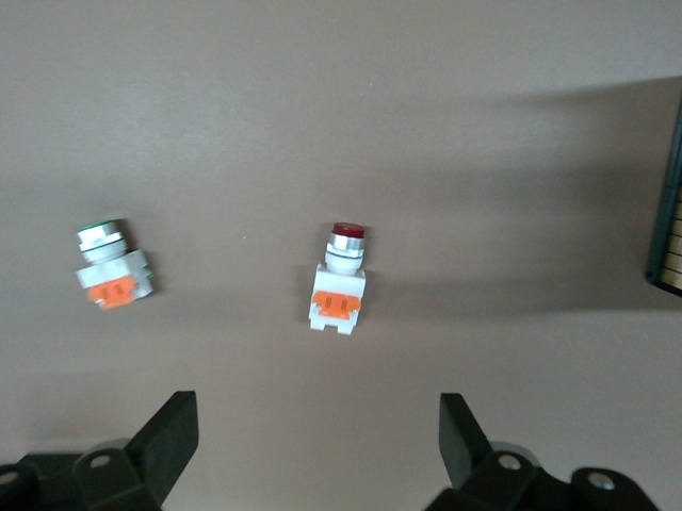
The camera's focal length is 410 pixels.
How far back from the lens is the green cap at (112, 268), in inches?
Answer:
11.8in.
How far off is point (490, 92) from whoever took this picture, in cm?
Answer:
29.8cm.
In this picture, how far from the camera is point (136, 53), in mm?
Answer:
290mm.
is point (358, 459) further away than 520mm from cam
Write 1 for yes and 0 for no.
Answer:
0
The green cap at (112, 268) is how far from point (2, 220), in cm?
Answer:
10.5cm.
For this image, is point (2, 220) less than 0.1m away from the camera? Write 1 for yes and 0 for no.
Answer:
0
